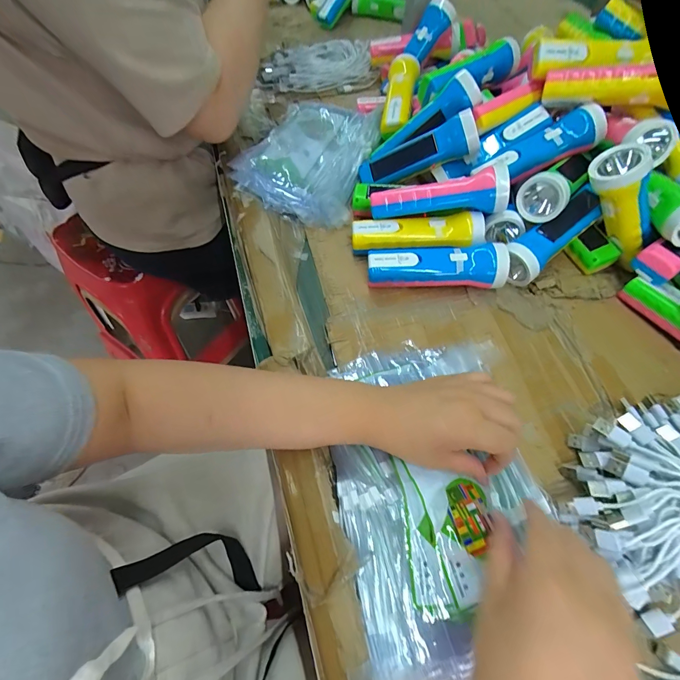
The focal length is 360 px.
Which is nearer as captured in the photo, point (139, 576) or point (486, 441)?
point (486, 441)

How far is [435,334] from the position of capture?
1.357ft

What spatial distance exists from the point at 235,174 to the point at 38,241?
1219mm

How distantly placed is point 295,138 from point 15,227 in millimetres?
1328

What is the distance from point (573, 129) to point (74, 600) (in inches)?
25.53

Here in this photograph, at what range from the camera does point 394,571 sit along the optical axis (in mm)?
273

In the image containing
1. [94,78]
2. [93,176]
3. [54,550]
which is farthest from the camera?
[93,176]

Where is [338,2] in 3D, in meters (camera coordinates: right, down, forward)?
(-0.004, -0.815, 0.869)

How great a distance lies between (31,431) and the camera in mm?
216

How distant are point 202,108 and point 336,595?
0.55 m

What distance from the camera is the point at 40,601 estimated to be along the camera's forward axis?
0.571ft

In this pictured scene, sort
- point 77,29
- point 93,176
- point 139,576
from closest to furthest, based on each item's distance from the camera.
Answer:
point 139,576 → point 77,29 → point 93,176

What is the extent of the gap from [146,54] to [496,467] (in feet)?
1.89

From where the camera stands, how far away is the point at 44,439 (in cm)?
22.2

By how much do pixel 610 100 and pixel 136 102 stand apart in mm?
592

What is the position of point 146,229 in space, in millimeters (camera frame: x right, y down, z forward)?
(-339, -194, 632)

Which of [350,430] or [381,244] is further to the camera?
[381,244]

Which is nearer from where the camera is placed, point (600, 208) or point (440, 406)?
point (440, 406)

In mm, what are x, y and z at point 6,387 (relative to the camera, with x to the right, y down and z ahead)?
(-201, 29, 217)

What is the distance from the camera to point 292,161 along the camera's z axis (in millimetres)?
539

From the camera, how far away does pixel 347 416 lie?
0.30 m

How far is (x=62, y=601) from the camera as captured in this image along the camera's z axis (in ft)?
0.60

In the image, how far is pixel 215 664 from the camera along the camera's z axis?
296mm
